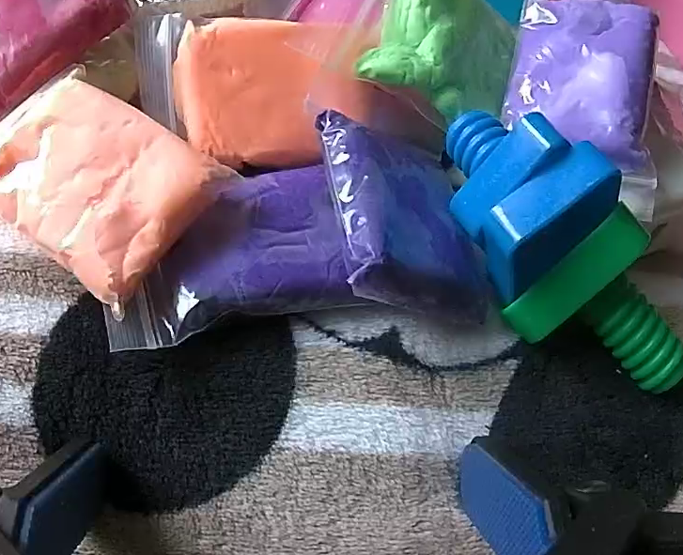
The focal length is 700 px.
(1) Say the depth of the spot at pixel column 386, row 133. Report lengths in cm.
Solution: approximately 18.0 cm
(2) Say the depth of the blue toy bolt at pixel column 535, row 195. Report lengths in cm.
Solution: approximately 15.4 cm
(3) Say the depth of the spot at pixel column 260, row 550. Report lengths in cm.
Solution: approximately 13.6 cm
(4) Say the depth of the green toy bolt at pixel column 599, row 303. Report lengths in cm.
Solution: approximately 16.8 cm
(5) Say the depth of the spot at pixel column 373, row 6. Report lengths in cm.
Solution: approximately 18.6 cm
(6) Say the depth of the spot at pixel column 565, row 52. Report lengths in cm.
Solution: approximately 18.9 cm
